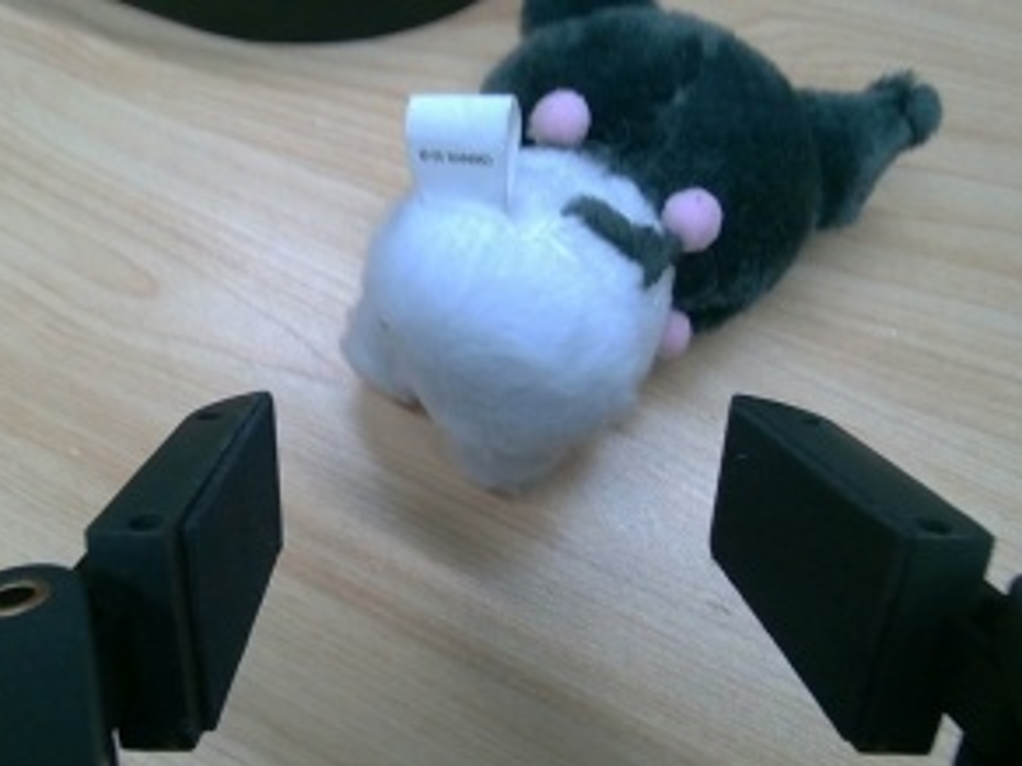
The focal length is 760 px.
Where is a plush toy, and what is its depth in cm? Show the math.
Pixel: (691, 162)
Opposite edges: (417, 404), (751, 45)
Size in the image = sqrt((751 - 417)^2 + (404 - 45)^2) = 490 px
Actual size: about 9.0 cm
Depth = focal length * actual size / size in the image = 760 * 9.0 / 490 = 14.0 cm
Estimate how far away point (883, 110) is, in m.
0.158
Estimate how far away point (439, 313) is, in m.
0.117
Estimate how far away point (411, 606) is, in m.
0.143
